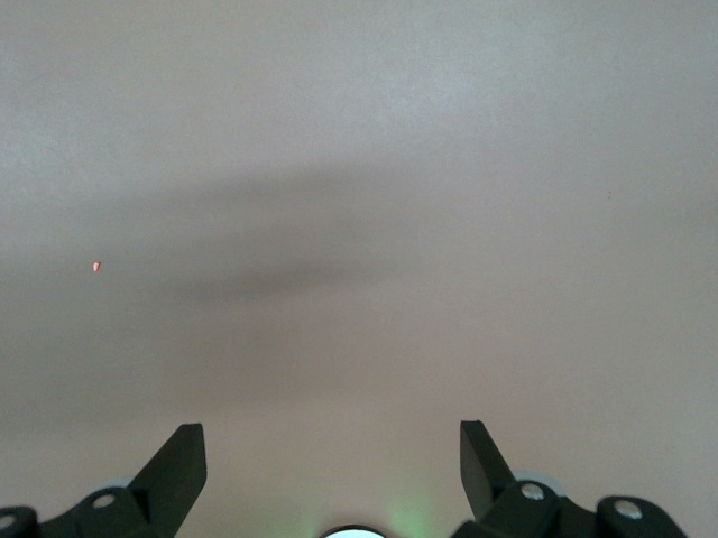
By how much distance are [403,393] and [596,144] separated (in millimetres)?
407

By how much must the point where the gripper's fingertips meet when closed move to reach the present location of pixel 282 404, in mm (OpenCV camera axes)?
(-103, 131, 455)

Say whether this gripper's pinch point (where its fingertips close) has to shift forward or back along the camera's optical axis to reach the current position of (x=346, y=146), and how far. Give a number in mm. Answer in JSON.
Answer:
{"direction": "forward", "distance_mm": 347}

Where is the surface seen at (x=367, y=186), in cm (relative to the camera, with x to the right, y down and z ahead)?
(0.7, -10.2, 52.6)

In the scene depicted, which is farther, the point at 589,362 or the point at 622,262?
the point at 589,362

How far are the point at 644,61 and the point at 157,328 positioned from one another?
2.225 feet

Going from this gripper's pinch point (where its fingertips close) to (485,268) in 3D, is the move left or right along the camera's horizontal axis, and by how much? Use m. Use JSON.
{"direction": "right", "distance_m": 0.170}

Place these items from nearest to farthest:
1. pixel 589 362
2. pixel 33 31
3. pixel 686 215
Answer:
pixel 33 31 < pixel 686 215 < pixel 589 362

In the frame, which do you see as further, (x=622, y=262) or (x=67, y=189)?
(x=622, y=262)

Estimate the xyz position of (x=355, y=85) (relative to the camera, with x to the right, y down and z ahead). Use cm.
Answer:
(-0.8, -21.0, 49.0)

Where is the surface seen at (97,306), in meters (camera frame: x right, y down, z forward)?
(-0.350, 0.047, 0.569)

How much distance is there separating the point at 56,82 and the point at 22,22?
0.204ft

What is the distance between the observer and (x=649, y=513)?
9.2 centimetres

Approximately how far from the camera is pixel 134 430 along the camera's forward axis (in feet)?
2.070

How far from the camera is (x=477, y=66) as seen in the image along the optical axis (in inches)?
19.10

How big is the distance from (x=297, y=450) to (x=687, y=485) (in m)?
0.608

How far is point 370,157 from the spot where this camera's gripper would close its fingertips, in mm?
402

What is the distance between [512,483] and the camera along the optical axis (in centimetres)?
11.2

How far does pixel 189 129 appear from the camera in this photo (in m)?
0.503

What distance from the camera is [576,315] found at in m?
0.581

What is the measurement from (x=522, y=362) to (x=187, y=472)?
548 mm

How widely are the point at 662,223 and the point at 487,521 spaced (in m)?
0.583

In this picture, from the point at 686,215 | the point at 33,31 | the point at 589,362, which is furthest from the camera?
the point at 589,362

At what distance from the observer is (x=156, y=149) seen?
20.06 inches

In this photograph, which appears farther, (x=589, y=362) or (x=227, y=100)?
(x=589, y=362)

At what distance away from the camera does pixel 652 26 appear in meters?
0.473

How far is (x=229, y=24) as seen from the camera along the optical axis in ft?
1.538
